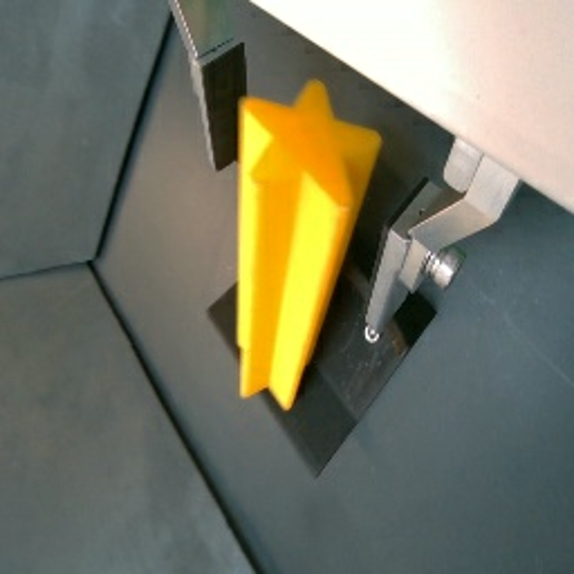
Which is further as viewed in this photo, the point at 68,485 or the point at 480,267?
the point at 68,485

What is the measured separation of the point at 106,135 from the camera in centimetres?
34.2

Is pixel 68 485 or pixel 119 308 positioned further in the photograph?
pixel 119 308

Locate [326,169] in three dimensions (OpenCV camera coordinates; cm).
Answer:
(1.6, -3.1, 12.1)

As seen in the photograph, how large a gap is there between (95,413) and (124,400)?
1.15 inches

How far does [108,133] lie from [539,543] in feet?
1.35

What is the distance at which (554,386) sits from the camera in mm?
186

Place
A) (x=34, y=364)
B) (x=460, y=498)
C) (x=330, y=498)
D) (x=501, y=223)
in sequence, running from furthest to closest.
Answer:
(x=34, y=364) > (x=330, y=498) > (x=460, y=498) > (x=501, y=223)

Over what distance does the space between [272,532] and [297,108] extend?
0.27 metres

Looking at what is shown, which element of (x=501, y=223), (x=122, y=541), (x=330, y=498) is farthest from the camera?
(x=122, y=541)

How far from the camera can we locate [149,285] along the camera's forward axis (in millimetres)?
359

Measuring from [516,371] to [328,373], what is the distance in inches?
4.48

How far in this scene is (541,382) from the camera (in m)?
0.19

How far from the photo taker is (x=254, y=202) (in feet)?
0.41

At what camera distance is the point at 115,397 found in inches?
13.89

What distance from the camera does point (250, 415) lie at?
0.30 meters

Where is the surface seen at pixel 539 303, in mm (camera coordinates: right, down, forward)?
(140, 7, 187)

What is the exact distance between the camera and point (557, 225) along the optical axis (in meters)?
0.18

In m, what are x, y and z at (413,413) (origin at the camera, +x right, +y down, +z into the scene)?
(0.087, 0.062, 0.228)

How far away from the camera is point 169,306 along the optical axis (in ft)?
1.13

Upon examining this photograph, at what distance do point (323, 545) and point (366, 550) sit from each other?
36 mm

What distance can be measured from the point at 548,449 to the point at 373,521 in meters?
0.12

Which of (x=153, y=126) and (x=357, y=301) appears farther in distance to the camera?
(x=153, y=126)
